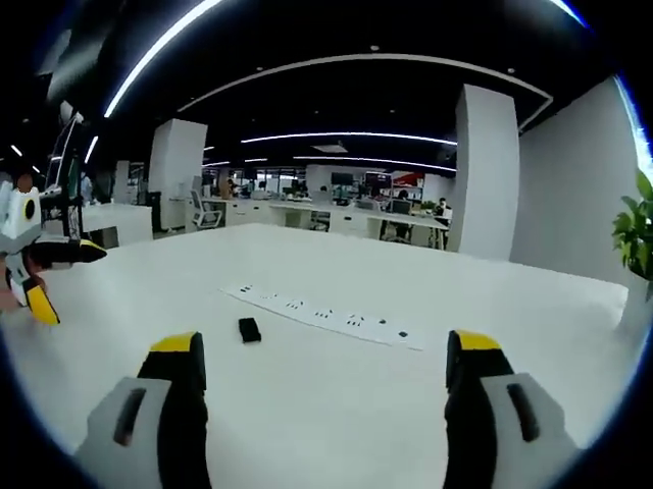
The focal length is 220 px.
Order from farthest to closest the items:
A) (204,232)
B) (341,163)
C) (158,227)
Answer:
1. (341,163)
2. (158,227)
3. (204,232)

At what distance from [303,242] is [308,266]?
211 mm

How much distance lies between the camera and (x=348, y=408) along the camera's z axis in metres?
0.123

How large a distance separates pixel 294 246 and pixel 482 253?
89.11 inches

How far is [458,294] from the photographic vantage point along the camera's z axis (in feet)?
1.067

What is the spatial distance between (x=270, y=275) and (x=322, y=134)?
464.9 centimetres

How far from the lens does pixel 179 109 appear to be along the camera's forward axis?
300.0cm

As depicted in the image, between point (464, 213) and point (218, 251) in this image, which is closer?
point (218, 251)

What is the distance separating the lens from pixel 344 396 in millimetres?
135

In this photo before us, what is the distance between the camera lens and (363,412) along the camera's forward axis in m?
0.119

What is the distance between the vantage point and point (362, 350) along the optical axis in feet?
0.633

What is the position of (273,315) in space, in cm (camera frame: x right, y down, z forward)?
(-6.3, 8.9, 24.7)

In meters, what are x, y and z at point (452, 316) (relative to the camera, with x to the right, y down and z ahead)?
(0.181, 0.106, 0.255)

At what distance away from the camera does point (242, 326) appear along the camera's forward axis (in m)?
0.207

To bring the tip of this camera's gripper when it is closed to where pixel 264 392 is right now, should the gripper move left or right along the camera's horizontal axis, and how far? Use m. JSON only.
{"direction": "left", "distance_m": 0.058}

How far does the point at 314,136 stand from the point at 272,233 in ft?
14.988

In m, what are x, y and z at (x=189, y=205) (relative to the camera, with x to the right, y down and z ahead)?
(-2.318, -0.636, 3.083)

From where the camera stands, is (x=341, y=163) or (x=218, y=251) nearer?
(x=218, y=251)

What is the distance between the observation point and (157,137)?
3.336 metres

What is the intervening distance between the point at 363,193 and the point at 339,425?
16.084ft

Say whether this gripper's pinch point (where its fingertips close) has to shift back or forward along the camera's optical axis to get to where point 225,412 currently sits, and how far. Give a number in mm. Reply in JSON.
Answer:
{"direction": "back", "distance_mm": 24}

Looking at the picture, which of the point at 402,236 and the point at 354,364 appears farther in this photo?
the point at 402,236

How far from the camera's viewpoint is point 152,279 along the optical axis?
27.7 centimetres

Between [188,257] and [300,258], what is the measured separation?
26.3 cm

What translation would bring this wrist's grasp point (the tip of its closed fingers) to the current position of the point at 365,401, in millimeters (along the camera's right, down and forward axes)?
(20, 67, 2)

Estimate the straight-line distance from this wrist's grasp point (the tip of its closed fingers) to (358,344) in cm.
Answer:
9.4

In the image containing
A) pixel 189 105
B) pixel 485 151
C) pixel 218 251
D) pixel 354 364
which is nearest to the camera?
pixel 354 364
